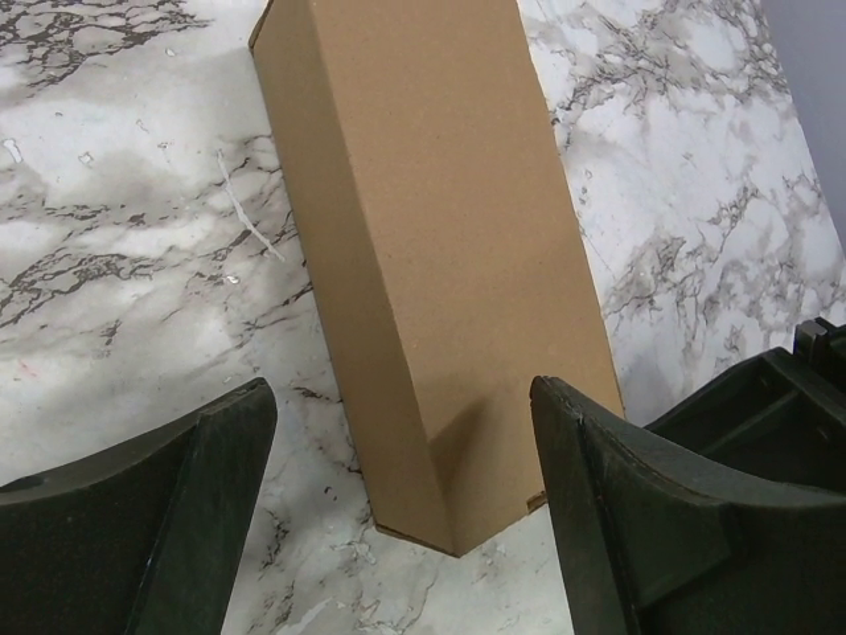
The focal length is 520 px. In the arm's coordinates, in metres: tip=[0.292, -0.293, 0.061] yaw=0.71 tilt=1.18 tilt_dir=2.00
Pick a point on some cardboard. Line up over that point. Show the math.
Cardboard: pixel (436, 218)
Where the gripper would land: (399, 389)
Error right in the image ≈ 0.008 m
Error up in the image ≈ 0.051 m
Image right, in the arm's axes = (cos(yaw), sin(yaw)) = (cos(0.71), sin(0.71)) = (0.758, 0.652)
Image up, in the arm's axes = (-sin(yaw), cos(yaw)) = (-0.652, 0.758)
Move = error right × image right + error up × image up = 0.008 × (0.758, 0.652) + 0.051 × (-0.652, 0.758) = (-0.027, 0.044) m
New position = tip + move = (0.292, -0.293) + (-0.027, 0.044) = (0.265, -0.249) m
Distance to move = √((-0.027)² + 0.044²) = 0.052 m
Lined up before the move (within 0.02 m)? 0.052 ≥ 0.02, so no
